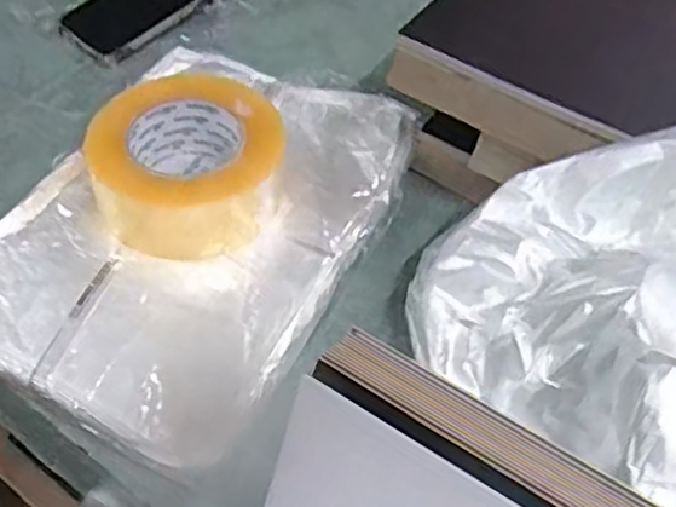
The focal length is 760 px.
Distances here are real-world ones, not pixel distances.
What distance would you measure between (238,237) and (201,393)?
12.3cm

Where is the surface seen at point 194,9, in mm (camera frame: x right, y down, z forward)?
(-133, -220, 703)

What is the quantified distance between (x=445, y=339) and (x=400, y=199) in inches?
5.09

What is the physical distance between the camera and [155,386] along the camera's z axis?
437mm

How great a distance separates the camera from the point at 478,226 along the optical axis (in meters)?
0.490

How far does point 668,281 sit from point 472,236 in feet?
0.412

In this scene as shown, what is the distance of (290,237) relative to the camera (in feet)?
1.712

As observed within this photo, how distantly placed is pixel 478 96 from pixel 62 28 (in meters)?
0.391

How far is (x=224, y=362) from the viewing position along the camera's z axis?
1.485 feet

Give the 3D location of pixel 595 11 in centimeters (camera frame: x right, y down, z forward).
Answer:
(19.3, -18.3, 63.5)

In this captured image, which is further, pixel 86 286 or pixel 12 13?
pixel 12 13

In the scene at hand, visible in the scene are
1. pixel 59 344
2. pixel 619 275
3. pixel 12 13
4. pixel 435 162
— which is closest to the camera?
pixel 619 275

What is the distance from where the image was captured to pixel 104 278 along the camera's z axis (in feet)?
1.604

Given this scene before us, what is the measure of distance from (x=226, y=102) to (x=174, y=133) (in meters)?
0.059

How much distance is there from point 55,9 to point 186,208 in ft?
1.053

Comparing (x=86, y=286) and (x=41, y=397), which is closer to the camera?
(x=41, y=397)

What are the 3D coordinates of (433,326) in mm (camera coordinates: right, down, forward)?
(56, 45, 466)

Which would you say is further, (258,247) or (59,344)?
(258,247)

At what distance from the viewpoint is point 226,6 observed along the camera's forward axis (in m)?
0.712

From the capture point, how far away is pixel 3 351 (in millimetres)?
451

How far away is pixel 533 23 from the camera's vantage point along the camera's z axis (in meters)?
0.634

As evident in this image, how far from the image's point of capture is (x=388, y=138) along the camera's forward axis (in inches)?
22.98

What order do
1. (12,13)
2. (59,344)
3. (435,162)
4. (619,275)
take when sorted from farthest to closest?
(12,13), (435,162), (59,344), (619,275)
